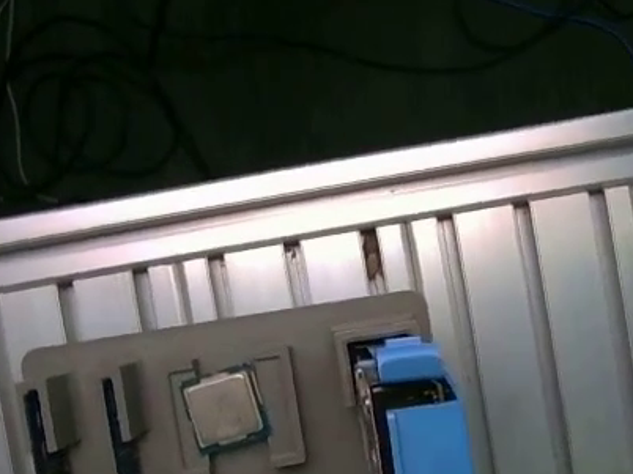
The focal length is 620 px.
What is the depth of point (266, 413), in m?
0.304
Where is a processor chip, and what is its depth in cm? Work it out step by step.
Position in the image: (224, 403)
Endpoints: (191, 419), (259, 399)
Size in pixels = √((259 - 191)² + (419 - 399)²) = 71 px
Real size ≈ 3.5 cm
Distance from the camera = focal length × real size / size in pixels = 620 × 3.5 / 71 = 30.6 cm
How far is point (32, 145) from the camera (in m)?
1.143
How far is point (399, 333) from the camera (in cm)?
30.2
